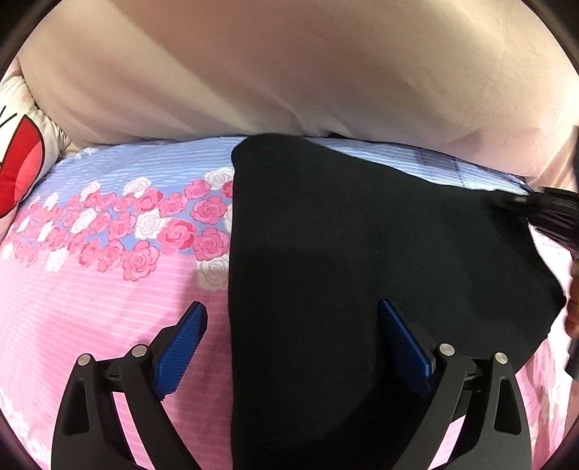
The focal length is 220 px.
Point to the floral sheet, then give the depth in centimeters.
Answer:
[109, 289], 12.7 centimeters

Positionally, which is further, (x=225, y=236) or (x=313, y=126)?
(x=313, y=126)

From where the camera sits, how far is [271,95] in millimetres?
203

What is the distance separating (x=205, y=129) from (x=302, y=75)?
0.462 feet

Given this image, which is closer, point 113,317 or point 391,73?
point 113,317

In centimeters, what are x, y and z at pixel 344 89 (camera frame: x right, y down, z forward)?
(5.4, -15.5, 18.6)

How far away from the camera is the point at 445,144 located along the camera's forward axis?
0.759 feet

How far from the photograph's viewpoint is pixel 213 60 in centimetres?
15.9

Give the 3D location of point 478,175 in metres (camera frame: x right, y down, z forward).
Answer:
(0.310, -0.108, 0.263)

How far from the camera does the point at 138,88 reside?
0.169 metres

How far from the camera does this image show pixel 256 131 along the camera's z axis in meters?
0.255

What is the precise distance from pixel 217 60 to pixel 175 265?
19.8 cm

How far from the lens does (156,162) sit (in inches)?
9.03

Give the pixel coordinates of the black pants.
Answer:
(362, 260)

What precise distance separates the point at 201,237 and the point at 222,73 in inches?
6.68

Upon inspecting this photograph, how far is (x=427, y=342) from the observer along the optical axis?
0.071m

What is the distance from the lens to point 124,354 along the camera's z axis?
101 mm

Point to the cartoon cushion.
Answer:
[22, 159]

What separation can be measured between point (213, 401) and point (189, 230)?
12.8 centimetres

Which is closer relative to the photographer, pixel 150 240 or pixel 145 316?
pixel 145 316
